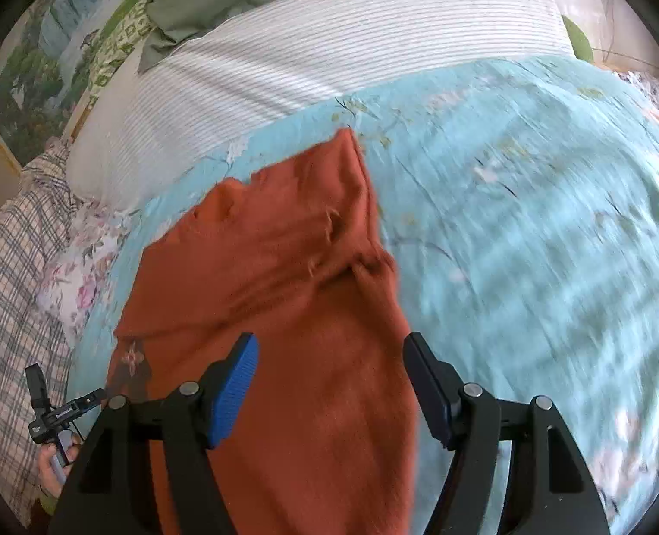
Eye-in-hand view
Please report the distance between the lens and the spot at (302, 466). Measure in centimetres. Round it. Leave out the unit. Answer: 13
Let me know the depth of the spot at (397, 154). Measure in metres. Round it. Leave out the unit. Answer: 0.27
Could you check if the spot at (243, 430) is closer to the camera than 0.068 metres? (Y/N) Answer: N
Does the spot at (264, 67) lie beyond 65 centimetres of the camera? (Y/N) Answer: N
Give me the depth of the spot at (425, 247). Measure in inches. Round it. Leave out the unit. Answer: 8
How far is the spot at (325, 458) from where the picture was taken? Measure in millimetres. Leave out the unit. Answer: 127
